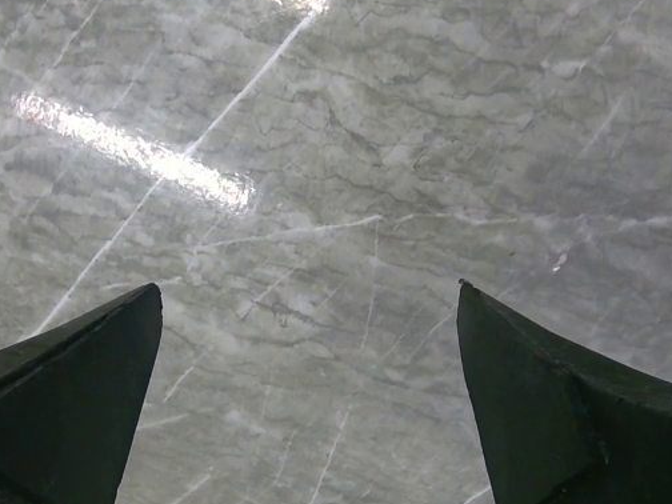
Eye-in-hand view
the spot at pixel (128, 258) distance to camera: 26.6 centimetres
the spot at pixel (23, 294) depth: 28.2 centimetres
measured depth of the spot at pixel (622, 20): 20.5 centimetres
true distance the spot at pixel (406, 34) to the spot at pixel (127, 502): 30.4 centimetres
